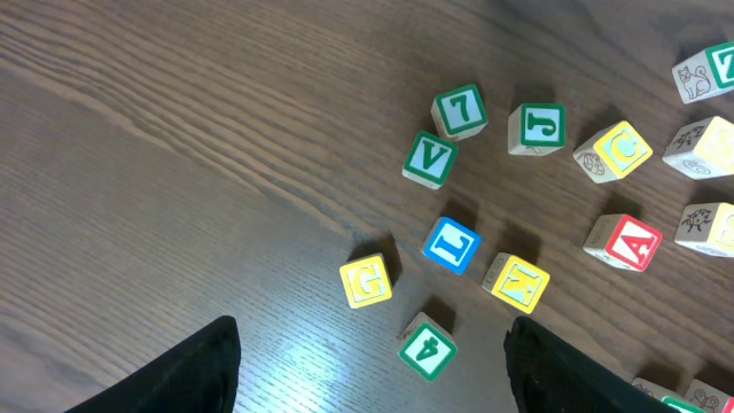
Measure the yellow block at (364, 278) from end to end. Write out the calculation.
Physical span ≈ 3.0 cm
Edges: (359, 260), (372, 303)
Span in the image = √((372 − 359)² + (303 − 260)²) = 45 px
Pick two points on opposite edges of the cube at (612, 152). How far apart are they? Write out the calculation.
Physical span ≈ 3.4 cm
Edges: (596, 133), (629, 173)
Span in the image = √((629 − 596)² + (173 − 133)²) = 52 px
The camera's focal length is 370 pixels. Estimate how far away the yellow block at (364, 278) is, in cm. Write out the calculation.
Depth = focal length × physical span / span in the image = 370 × 3.0 / 45 = 24.7 cm
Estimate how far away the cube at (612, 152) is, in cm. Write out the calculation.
Depth = focal length × physical span / span in the image = 370 × 3.4 / 52 = 24.2 cm
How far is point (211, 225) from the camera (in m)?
0.29
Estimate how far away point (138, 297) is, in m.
0.29
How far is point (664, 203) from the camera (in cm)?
27.5
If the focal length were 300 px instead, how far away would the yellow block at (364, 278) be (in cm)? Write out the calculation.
Depth = focal length × physical span / span in the image = 300 × 3.0 / 45 = 20.0 cm
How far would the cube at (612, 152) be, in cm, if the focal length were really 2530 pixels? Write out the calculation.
Depth = focal length × physical span / span in the image = 2530 × 3.4 / 52 = 165.4 cm
